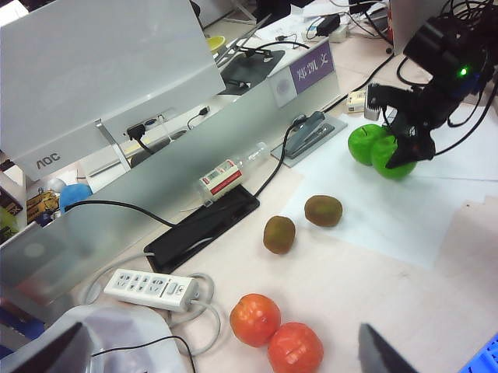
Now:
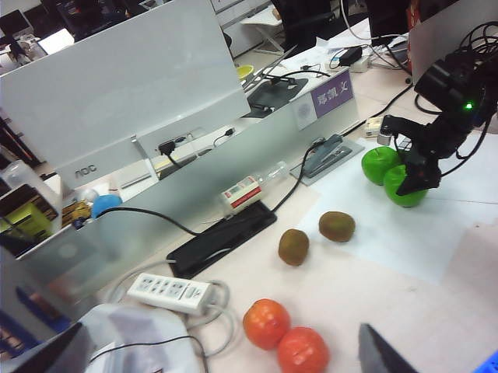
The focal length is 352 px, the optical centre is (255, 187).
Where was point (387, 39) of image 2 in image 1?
[365, 6]
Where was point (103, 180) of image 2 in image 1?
[68, 168]
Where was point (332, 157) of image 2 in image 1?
[315, 135]
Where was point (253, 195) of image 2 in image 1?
[233, 180]
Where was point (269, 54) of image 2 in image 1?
[241, 23]
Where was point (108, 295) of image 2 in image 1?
[83, 295]
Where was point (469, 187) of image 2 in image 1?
[457, 164]
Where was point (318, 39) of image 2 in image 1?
[293, 6]
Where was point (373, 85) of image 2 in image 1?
[353, 56]
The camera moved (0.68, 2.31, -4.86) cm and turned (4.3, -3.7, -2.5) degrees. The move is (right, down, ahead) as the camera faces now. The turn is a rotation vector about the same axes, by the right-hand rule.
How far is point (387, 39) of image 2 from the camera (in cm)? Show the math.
Match in image 1: (365, 6)
Lens distortion: small
Corrected for the turn = (365, 6) rotated by (-4.3, 3.7, 2.5) degrees = (393, 40)
Parallax in x = 393 − 387 = 6 px, too small to triangulate
Depth by eye ≈ 115.7 cm
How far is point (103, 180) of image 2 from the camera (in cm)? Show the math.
Match in image 1: (68, 168)
Lens distortion: small
Corrected for the turn = (68, 168) rotated by (-4.3, 3.7, 2.5) degrees = (97, 187)
Parallax in y = 187 − 180 = 7 px, too small to triangulate
Depth by eye ≈ 119.7 cm
